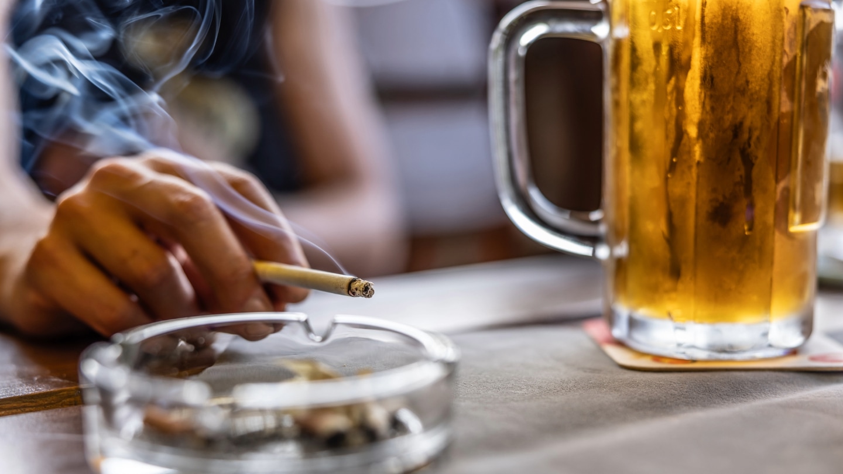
**Question:** Which of these two is further from the camera: the mug base, the glass ashtray?
**Answer:** mug base

**Question:** The ashtray rim — depth? Report lengths in centimetres. Number only.
**Answer:** 29.1

**Question:** Please identify which of the spot at pixel [555, 233] and the spot at pixel [648, 311] is nearest the camera.
**Answer:** spot at pixel [648, 311]

**Question:** Is the spot at pixel [105, 239] out past 100 centimeters from the camera? Return a boolean.
**Answer:** False

**Question:** What's the camera depth reading for the spot at pixel [105, 185]? Report lengths in centimetres. Number only.
**Answer:** 45.4

